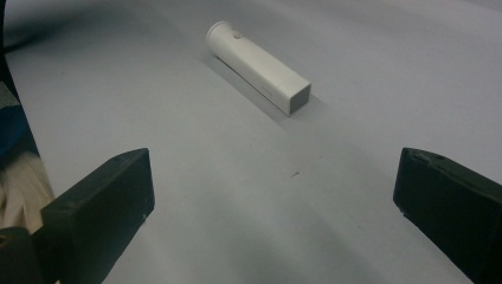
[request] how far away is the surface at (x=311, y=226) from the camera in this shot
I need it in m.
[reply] 0.131 meters
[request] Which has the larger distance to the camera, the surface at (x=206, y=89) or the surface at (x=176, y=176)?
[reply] the surface at (x=206, y=89)
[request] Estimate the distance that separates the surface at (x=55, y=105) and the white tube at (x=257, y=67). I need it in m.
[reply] 0.166 meters
